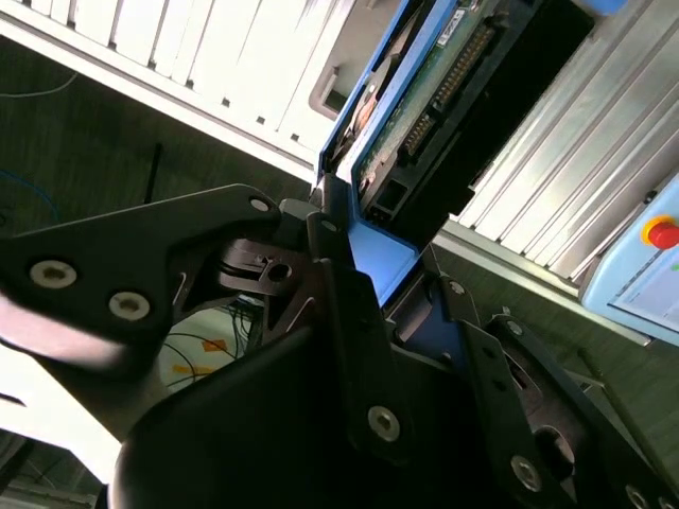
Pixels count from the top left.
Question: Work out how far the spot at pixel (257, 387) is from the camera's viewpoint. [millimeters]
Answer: 69

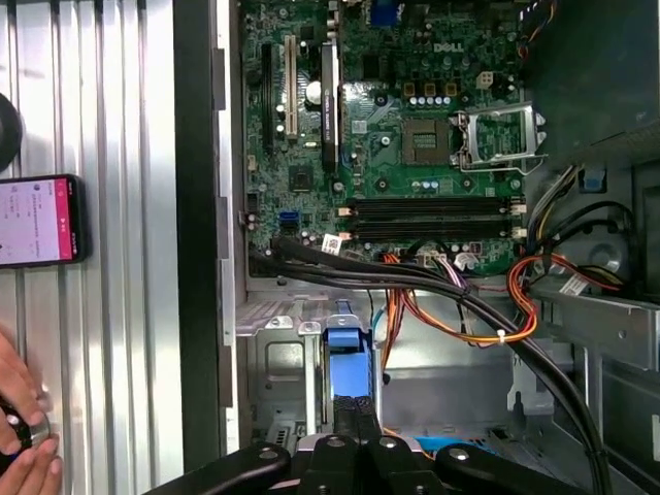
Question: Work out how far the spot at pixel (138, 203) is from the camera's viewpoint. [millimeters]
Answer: 375

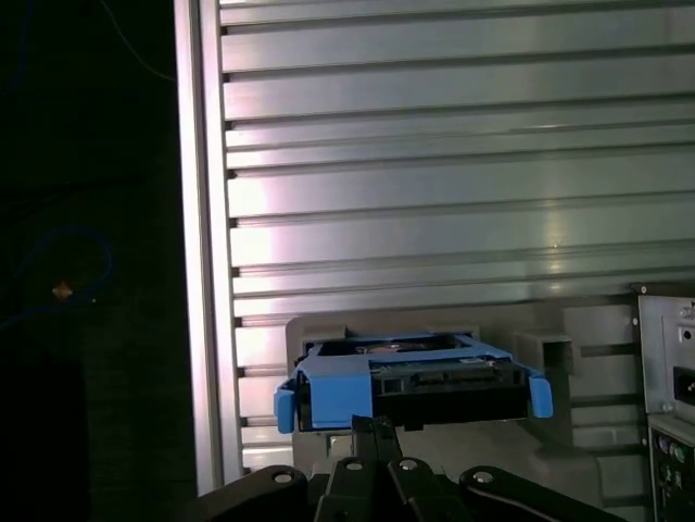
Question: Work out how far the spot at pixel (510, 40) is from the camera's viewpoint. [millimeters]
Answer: 346

